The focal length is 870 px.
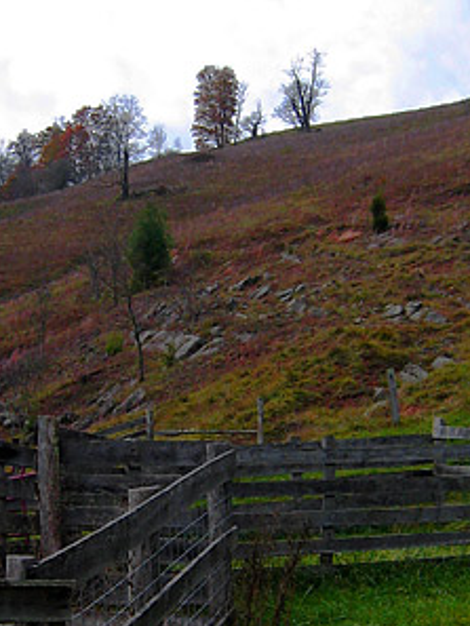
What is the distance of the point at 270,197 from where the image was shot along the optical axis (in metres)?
50.8

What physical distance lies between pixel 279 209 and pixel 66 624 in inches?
1630

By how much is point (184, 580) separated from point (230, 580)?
2.11 meters

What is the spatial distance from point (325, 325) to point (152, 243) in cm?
1177

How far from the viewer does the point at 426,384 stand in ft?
69.4

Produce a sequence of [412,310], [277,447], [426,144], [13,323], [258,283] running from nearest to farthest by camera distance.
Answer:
[277,447]
[412,310]
[258,283]
[13,323]
[426,144]

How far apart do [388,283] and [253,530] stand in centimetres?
2022

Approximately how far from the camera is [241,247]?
3813 centimetres

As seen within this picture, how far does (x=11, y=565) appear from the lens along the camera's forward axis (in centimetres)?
365

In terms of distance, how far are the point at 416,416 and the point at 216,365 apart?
8.65 metres

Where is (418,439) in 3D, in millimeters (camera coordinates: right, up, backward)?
(2175, -1514, -10492)

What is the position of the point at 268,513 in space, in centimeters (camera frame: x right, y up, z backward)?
(36, -213, -917)

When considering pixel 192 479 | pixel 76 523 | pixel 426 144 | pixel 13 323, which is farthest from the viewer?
pixel 426 144

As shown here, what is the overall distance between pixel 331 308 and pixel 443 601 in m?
19.8

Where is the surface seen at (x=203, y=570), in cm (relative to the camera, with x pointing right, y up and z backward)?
(-23, -189, -625)

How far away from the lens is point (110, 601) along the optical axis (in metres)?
6.16

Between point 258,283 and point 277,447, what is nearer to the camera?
point 277,447

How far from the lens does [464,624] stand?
7456mm

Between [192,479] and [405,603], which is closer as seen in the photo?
[192,479]

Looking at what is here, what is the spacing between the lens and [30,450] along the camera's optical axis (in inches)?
316

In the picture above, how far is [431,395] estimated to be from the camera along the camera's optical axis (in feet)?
67.1

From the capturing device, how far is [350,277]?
30338 millimetres

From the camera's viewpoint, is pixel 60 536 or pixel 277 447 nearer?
pixel 60 536
